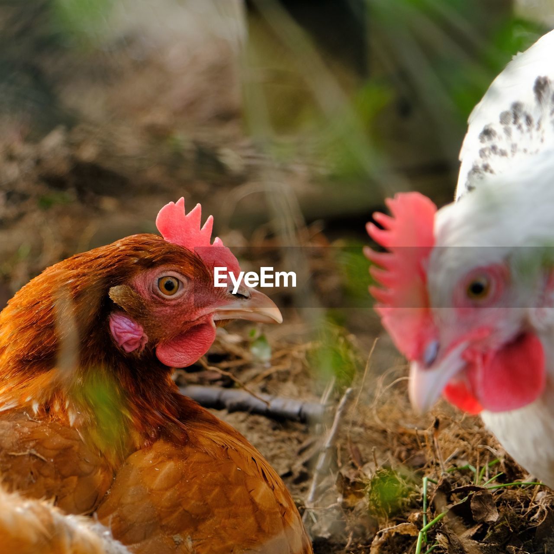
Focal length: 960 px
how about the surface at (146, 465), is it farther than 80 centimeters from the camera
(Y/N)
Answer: N.
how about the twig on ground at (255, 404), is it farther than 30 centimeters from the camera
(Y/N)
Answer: Y.
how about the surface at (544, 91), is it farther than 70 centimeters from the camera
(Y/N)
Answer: N.
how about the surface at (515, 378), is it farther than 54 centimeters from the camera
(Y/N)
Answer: N.
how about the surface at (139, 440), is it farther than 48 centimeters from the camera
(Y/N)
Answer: N.
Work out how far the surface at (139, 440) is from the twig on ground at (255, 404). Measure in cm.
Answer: Roughly 15.2 centimeters.
